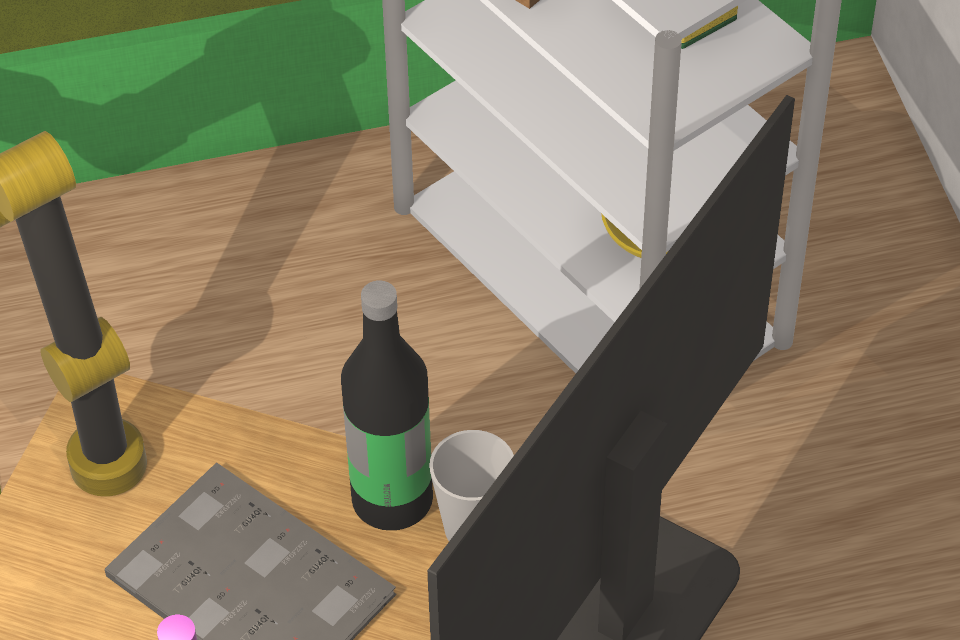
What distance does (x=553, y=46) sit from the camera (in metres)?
2.155

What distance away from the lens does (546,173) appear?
95.09 inches

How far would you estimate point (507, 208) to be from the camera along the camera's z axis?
7.837 ft

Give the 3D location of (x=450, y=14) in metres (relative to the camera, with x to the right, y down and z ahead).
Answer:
(-0.028, -0.285, 2.364)

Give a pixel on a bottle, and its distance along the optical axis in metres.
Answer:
(386, 419), 2.196 metres

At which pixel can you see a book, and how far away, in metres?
(247, 569), 2.293 metres

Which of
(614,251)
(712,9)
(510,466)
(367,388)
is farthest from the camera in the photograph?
(614,251)

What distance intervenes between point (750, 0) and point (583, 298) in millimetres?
417

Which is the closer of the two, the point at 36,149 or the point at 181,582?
the point at 36,149

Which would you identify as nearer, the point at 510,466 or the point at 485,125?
the point at 510,466

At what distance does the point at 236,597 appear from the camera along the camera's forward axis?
2275mm

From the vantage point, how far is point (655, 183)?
2.095 m

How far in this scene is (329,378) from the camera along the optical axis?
2.442 meters

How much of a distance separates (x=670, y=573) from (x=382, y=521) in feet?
0.878

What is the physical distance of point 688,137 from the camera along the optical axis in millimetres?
2093

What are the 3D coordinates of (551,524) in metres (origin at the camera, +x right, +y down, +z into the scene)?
(0.056, 0.161, 1.991)

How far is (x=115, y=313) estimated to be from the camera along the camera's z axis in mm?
2495

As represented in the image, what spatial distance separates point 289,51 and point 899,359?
675mm

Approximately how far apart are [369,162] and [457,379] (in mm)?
295
